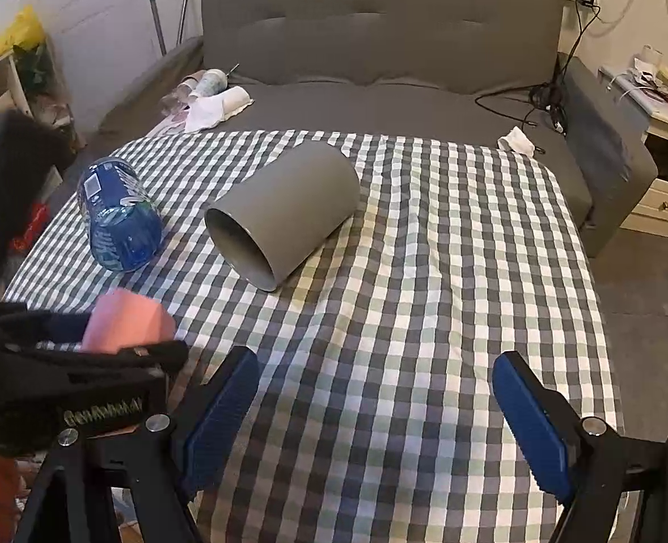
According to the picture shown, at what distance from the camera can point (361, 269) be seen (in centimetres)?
24.7

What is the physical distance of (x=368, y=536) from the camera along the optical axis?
143 millimetres

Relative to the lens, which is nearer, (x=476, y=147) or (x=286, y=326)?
(x=286, y=326)

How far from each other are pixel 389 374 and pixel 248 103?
933mm

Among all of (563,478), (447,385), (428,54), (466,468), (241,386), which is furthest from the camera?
(428,54)

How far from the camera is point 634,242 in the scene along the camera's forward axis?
86.6 cm

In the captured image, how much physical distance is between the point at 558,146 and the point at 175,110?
111.2 centimetres

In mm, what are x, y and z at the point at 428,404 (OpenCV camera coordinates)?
(52, 77, 186)

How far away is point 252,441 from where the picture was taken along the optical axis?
0.588 ft

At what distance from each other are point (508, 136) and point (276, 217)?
0.671 meters

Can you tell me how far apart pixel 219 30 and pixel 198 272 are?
1.092 meters

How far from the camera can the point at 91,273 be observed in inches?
10.88

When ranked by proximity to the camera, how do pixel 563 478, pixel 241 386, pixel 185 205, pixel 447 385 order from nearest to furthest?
pixel 563 478, pixel 241 386, pixel 447 385, pixel 185 205

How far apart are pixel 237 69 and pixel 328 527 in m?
1.238

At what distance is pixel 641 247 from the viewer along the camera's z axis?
2.789ft

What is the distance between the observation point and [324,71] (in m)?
0.966

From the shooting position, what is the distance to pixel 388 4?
0.783 m

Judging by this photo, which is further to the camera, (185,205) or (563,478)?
(185,205)

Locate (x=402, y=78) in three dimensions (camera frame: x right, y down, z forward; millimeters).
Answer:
(193, -584, 930)

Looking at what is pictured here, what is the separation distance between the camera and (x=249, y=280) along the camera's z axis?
10.01 inches

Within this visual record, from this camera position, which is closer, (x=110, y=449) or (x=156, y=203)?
(x=110, y=449)

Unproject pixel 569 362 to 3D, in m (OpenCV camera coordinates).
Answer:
(0.153, 0.062, 0.188)

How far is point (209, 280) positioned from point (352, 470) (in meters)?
0.171
